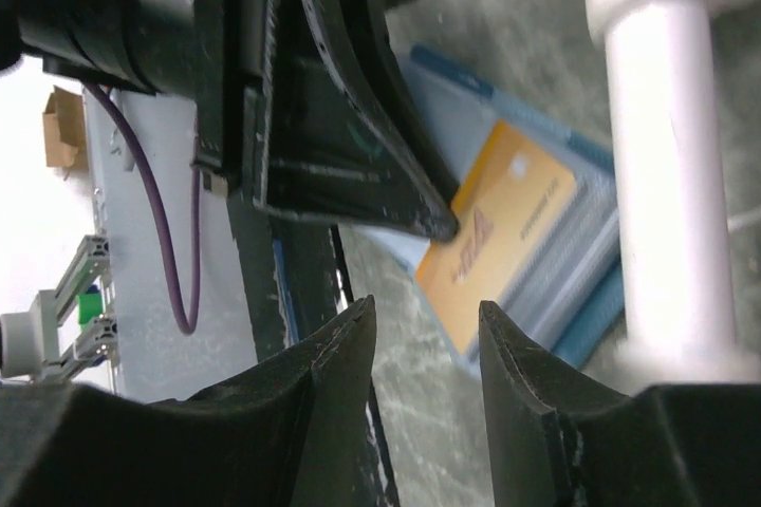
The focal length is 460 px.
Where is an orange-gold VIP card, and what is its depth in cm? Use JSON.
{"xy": [517, 190], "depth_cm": 17.9}
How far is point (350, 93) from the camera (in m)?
0.158
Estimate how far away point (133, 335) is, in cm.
56.7
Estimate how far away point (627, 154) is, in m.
0.118
